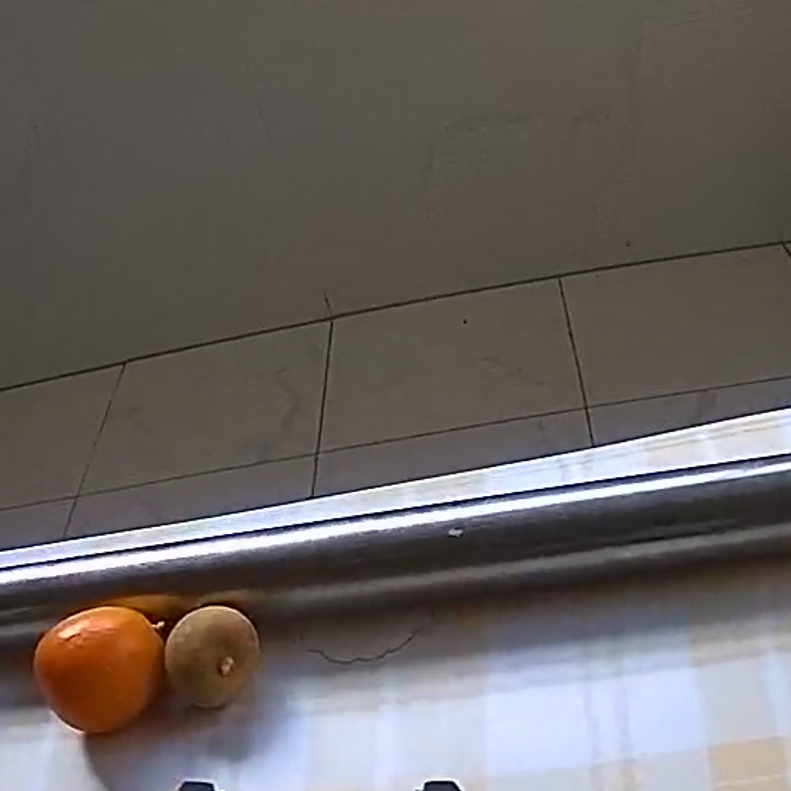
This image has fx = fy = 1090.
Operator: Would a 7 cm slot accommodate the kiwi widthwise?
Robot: yes
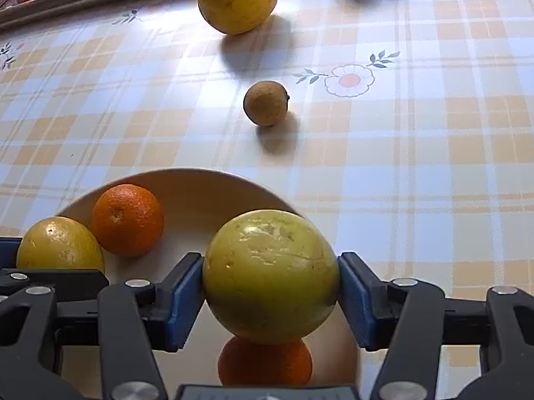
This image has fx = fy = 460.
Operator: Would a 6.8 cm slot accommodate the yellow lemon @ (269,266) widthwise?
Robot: yes
